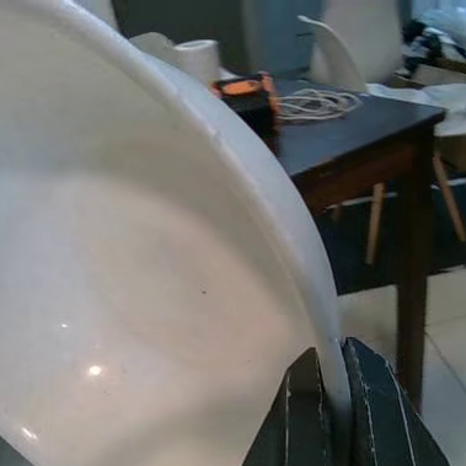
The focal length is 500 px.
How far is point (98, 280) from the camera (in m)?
0.152
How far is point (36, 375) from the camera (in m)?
0.156
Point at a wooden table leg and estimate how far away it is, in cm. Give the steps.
Position in the image: (416, 199)
Edge pixels: (397, 271), (428, 273)
Size in pixels = √((428 − 397)² + (273 − 271)²) = 31 px
True size ≈ 5.2 cm
Distance from the camera = focal length × true size ÷ size in pixels = 500 × 5.2 ÷ 31 = 83.9 cm
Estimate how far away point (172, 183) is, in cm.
11.7
